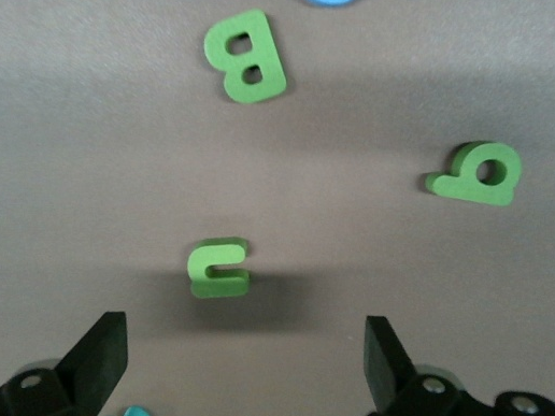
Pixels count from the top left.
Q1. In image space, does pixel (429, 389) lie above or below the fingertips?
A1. Below.

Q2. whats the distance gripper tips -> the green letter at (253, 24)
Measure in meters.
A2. 0.119 m.

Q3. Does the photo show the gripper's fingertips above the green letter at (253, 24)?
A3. No.

